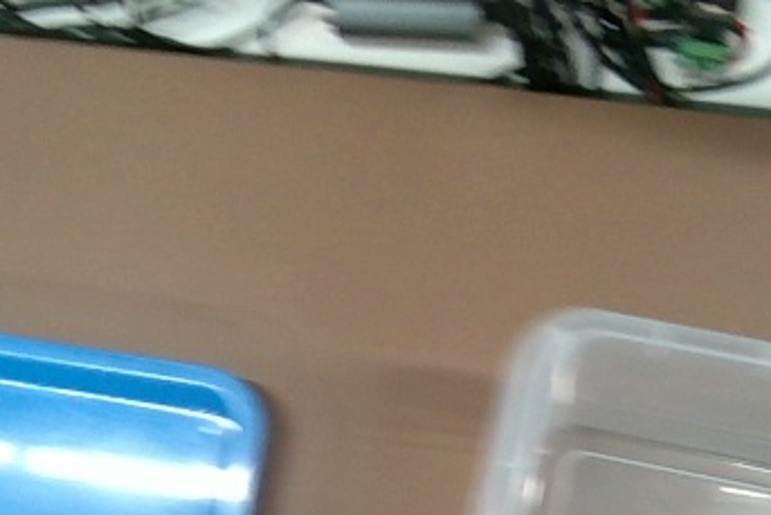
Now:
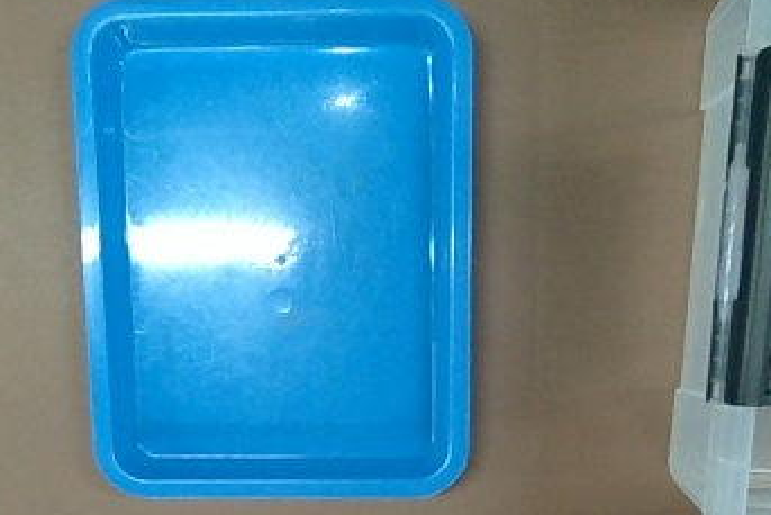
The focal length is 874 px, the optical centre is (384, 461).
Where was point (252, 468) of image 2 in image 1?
out of view
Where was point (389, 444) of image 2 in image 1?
out of view
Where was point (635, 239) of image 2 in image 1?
out of view
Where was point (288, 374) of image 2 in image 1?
out of view
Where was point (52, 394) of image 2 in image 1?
out of view
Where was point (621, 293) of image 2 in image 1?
out of view
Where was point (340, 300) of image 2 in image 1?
out of view
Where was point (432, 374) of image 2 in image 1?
out of view
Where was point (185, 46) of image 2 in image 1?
out of view
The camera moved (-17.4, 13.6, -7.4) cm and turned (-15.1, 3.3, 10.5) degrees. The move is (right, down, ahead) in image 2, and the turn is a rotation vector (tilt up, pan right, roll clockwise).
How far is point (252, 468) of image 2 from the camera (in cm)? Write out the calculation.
Match in image 1: out of view, so can't triangulate
Depth by eye ≈ 63.9 cm
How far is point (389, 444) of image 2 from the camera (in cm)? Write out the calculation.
Match in image 1: out of view, so can't triangulate
Depth by eye ≈ 64.2 cm
